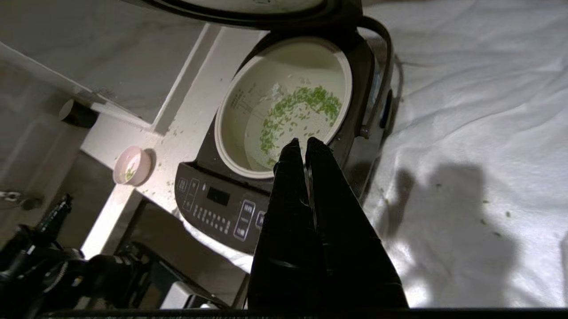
### Not the pixel distance, the real one: how far is the surface at <360, 148> from the surface at <99, 126>?
A) 93.5in
B) 20.1in
C) 43.4in
C

### How far is it from the surface at <512, 83> over to the surface at <437, 24>?
A) 6.6in
B) 3.4in
C) 12.7in
A

### Is the separation between the surface at <437, 24> and the camera under 9.6in?
A) Yes
B) No
B

### closest to cam between the surface at <95, 123> and the surface at <360, 148>?
A) the surface at <95, 123>
B) the surface at <360, 148>
B

